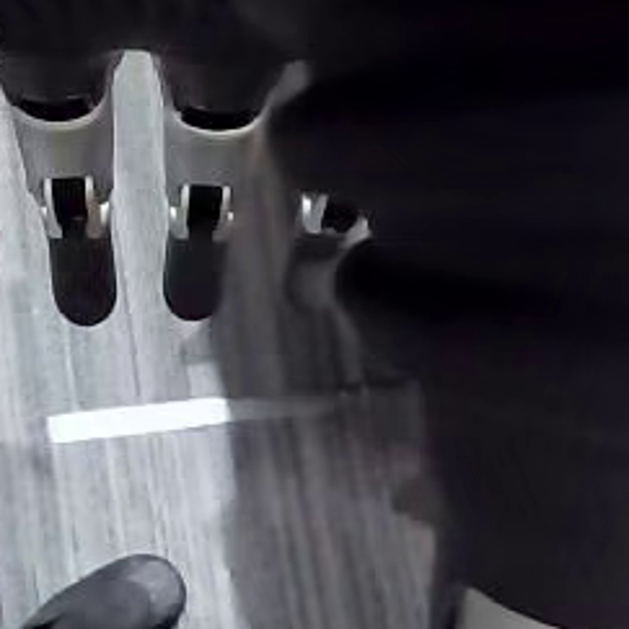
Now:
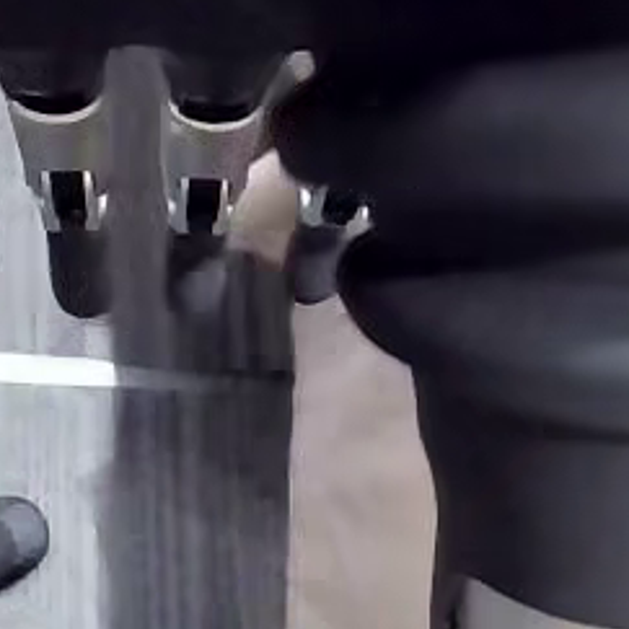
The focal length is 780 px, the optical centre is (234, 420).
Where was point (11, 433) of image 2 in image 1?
[131, 486]
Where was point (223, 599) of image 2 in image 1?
[370, 627]
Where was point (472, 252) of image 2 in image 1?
on the gripper
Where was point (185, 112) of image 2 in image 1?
on the gripper
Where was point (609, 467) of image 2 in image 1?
on the gripper
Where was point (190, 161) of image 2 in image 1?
on the gripper
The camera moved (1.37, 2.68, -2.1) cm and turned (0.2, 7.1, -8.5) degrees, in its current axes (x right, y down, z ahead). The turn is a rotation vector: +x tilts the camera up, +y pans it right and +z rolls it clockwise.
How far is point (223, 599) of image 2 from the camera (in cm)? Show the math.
Match in image 1: (370, 627)
Lens distortion: small
Without the rotation = (370, 627) rotated by (-0.2, -7.1, 8.5) degrees = (241, 638)
Parallax in y = 638 - 599 = 39 px
Pixels from centre = 638 - 420 = 218 px
Depth = (focal length × move down - pixels from centre × move ahead) / parallax = (780 × 2.68 - 218 × (-2.1)) / 39 = (2090.4 - (-457.8)) / 39 = 2548.2 / 39 = 65.3 cm
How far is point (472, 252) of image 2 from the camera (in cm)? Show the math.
Match in image 1: it moves with the camera, so can't triangulate
Depth by eye ≈ 6.1 cm
